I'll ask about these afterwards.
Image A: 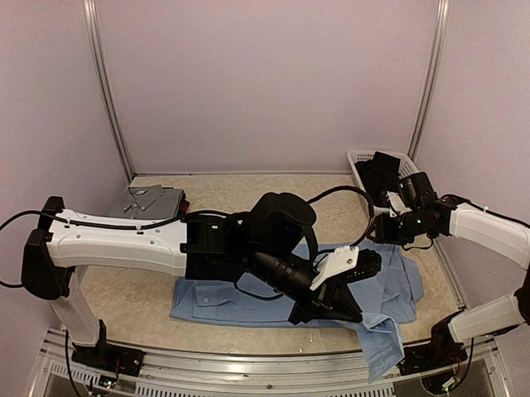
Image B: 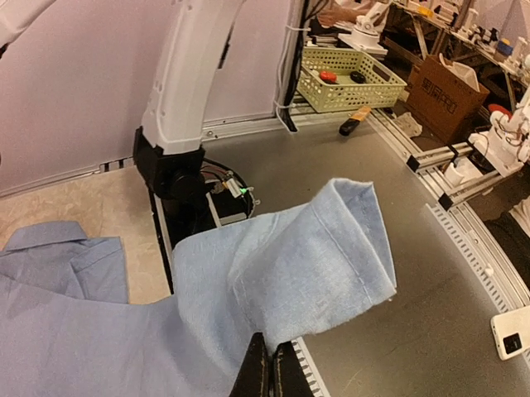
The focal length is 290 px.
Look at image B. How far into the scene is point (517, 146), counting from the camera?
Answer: about 0.533 m
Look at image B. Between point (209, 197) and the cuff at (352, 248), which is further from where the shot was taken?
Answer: point (209, 197)
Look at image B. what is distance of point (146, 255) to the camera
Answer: about 0.382 m
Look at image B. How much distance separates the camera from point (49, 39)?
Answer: about 0.319 m
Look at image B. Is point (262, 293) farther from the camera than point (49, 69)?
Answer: nope
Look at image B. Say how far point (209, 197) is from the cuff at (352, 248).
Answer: about 0.397 m
